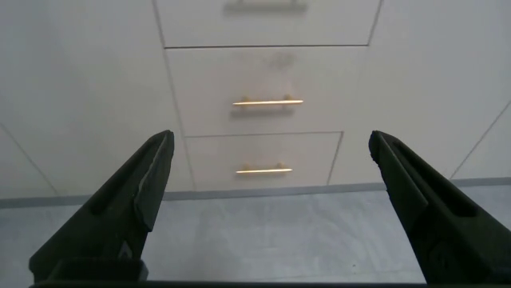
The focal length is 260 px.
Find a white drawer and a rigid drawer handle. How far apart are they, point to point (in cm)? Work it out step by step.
White drawer: pixel (219, 75), depth ≈ 50.6 cm
Rigid drawer handle: pixel (288, 101), depth ≈ 55.1 cm
Gap across the image ≈ 14.7 cm
Depth gap = 55.1 - 50.6 = 4.5 cm
Total distance = sqrt(gap across the image^2 + depth gap^2) = sqrt(14.7^2 + 4.5^2) = 15.4 cm
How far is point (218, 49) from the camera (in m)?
0.472
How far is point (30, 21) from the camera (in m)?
0.415
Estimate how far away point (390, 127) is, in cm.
63.8
